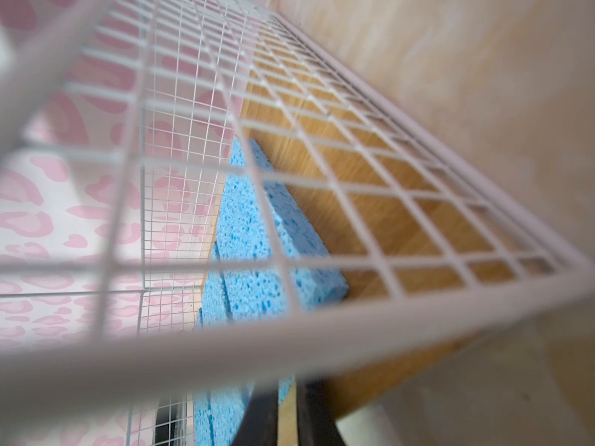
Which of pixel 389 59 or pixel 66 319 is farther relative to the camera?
pixel 66 319

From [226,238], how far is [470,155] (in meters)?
0.136

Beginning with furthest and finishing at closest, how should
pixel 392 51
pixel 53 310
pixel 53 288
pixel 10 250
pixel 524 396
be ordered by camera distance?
pixel 53 310 > pixel 53 288 > pixel 10 250 > pixel 392 51 > pixel 524 396

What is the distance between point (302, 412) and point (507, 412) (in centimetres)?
4.5

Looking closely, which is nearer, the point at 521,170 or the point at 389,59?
the point at 521,170

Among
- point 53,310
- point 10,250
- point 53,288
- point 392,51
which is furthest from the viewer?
point 53,310

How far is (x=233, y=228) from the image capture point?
153mm

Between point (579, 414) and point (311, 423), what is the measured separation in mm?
51

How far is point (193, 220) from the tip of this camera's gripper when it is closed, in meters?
0.358

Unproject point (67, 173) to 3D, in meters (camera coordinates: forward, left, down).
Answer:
(0.290, 0.279, -0.056)

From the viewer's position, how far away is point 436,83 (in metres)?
0.072

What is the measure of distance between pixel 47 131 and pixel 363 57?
12.84 inches

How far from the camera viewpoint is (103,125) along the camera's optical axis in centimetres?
25.9

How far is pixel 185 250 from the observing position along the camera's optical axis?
0.462 metres

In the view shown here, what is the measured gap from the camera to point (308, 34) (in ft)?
0.436

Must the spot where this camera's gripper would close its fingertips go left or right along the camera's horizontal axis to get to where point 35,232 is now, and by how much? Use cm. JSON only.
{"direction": "left", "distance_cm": 37.5}

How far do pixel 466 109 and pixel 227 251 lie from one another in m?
0.137

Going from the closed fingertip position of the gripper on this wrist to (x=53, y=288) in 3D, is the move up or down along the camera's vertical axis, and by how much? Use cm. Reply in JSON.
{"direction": "down", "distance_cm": 6.7}

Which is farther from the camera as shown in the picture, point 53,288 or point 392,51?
point 53,288

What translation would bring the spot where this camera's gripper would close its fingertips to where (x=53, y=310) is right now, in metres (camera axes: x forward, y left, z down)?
(0.416, 0.519, 0.124)

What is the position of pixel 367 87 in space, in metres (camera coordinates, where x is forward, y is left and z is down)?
(0.093, -0.025, -0.046)

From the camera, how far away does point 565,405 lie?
1.85 inches

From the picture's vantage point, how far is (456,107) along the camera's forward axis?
0.067 meters

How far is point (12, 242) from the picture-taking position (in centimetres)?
34.6

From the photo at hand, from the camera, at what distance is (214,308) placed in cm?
19.3

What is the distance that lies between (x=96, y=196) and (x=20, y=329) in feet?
1.593

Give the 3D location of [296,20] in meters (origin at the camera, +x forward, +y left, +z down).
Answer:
(0.145, 0.001, -0.109)
